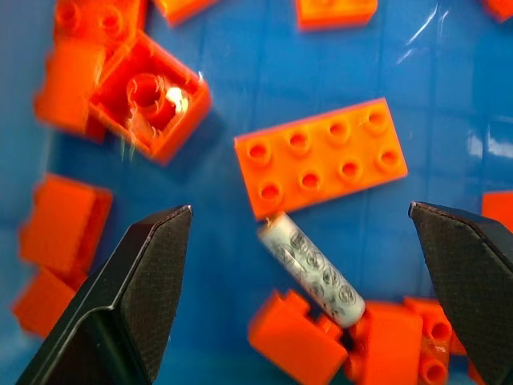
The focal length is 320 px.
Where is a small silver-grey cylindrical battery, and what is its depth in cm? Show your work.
Pixel: (282, 237)
Endpoints: (267, 221), (358, 319)
Span in the image = sqrt((358 - 267)**2 + (319 - 221)**2) = 134 px
Actual span ~ 4.9 cm
Depth = focal length * actual span / span in the image = 320 * 4.9 / 134 = 11.7 cm
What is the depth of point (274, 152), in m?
0.117
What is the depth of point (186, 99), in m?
0.110
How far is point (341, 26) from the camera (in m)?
0.136
